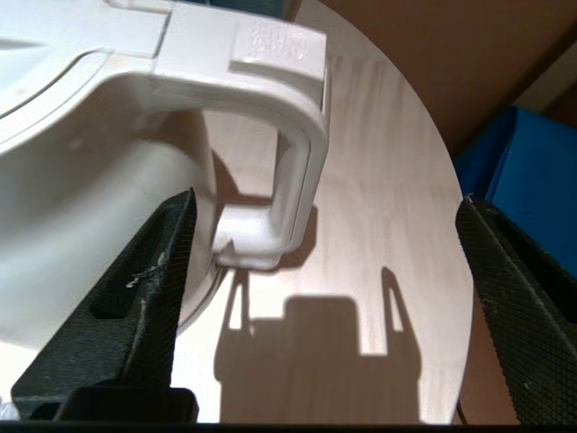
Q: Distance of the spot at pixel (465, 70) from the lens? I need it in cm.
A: I'd say 55 centimetres.
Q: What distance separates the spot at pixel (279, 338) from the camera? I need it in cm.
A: It's about 24 centimetres away.
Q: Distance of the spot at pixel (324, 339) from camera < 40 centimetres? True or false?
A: True.
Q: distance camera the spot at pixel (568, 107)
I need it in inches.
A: Depth: 22 inches.
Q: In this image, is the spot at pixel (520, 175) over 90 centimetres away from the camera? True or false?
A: False.
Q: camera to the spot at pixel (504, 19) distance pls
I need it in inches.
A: 19 inches from the camera.
